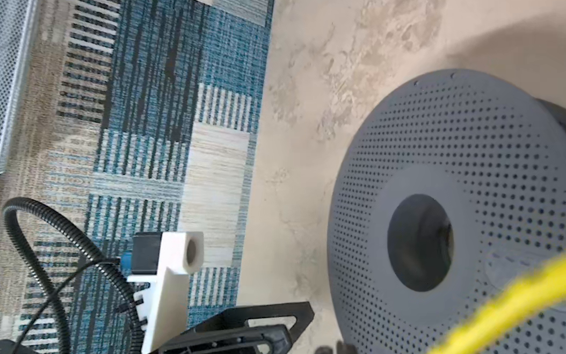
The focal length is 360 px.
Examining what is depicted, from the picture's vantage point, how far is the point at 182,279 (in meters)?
0.309

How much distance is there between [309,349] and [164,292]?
21.6 centimetres

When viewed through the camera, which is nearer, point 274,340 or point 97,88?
point 274,340

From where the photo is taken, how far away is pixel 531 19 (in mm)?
224

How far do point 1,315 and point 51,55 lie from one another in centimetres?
37.5

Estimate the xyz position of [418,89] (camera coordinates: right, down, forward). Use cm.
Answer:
(9.0, -5.4, 22.5)

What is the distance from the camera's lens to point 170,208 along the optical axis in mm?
704

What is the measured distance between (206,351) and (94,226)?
48.3 cm

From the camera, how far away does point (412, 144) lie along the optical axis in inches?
8.85

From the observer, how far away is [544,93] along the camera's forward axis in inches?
8.32

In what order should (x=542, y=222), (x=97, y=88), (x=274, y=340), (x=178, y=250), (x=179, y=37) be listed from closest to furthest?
(x=542, y=222)
(x=274, y=340)
(x=178, y=250)
(x=97, y=88)
(x=179, y=37)

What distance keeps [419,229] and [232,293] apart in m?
0.571

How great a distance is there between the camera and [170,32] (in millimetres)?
690

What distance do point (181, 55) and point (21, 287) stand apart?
43.0 cm

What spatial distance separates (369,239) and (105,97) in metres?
0.559

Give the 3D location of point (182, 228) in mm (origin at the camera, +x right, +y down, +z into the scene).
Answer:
(-180, 89, 715)

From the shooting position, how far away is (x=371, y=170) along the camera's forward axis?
0.260m

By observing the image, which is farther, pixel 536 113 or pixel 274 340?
pixel 274 340

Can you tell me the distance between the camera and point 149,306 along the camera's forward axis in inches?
11.58

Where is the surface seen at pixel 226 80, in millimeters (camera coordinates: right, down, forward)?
(-106, -178, 735)

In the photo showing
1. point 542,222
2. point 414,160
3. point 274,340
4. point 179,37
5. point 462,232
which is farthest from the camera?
point 179,37

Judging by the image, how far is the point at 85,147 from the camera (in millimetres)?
646

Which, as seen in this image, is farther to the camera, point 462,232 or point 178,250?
point 178,250
